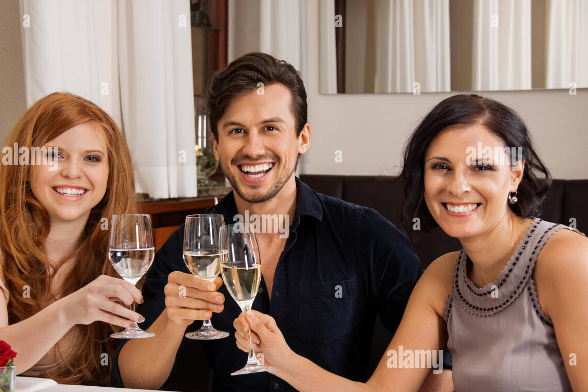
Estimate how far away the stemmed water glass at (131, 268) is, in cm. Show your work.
Opposite edges: (131, 213), (131, 339)
Real span: about 24.0 cm
Span in pixels = 339 - 213 = 126 px
Focal length: about 710 px
Depth = focal length * real span / span in pixels = 710 * 24.0 / 126 = 135.2 cm
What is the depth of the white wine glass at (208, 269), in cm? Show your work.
Opposite edges: (203, 213), (207, 340)
Real span: about 23.4 cm
Span in pixels = sqrt((207 - 203)^2 + (340 - 213)^2) = 127 px
Depth = focal length * real span / span in pixels = 710 * 23.4 / 127 = 130.8 cm
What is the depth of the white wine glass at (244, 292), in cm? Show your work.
Opposite edges: (236, 223), (252, 373)
Real span: about 26.8 cm
Span in pixels = sqrt((252 - 236)^2 + (373 - 223)^2) = 151 px
Depth = focal length * real span / span in pixels = 710 * 26.8 / 151 = 126.0 cm
